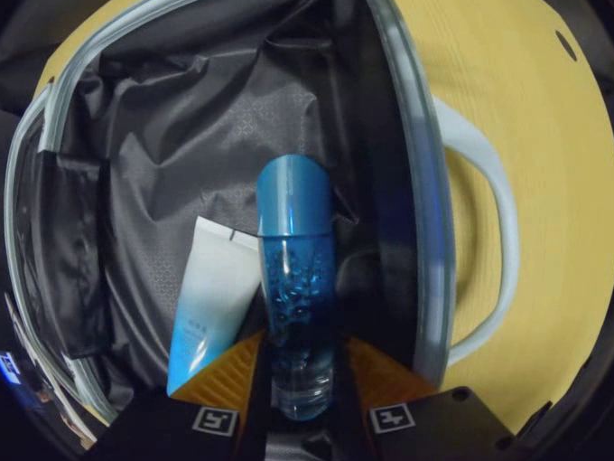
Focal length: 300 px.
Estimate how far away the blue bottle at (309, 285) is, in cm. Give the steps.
Real size ≈ 3.1 cm
Edges: (264, 289), (334, 284)
Size in pixels = √((334 − 264)² + (289 − 284)²) = 70 px
Depth = focal length × real size / size in pixels = 300 × 3.1 / 70 = 13.3 cm
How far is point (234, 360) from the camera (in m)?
0.114
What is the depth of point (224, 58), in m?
0.187
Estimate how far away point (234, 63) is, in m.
0.184
